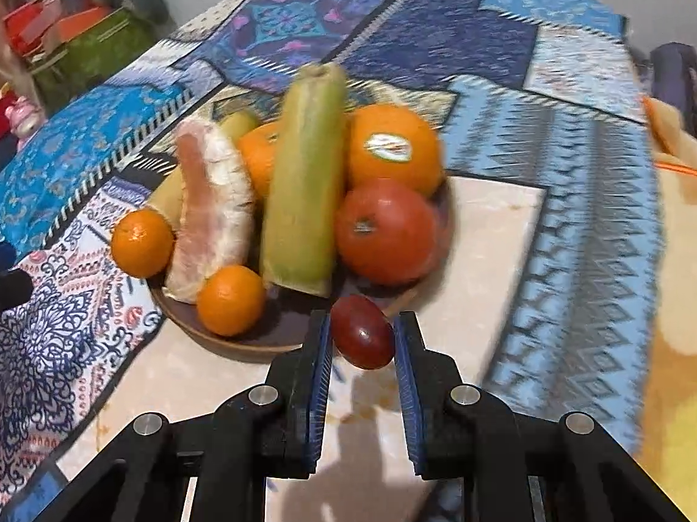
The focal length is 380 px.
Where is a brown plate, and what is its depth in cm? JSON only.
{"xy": [223, 338], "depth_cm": 16.3}
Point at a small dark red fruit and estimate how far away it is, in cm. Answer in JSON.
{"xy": [363, 332], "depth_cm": 11.2}
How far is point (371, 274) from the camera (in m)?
0.168
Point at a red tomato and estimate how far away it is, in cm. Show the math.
Position in the image: (385, 230)
Endpoints: (339, 207), (436, 261)
Size in pixels = √((436 - 339)² + (261 - 207)²) = 111 px
Physical size ≈ 5.0 cm
Depth = focal length × physical size / size in pixels = 380 × 5.0 / 111 = 17.1 cm
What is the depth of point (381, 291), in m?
0.179
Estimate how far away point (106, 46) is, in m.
1.107
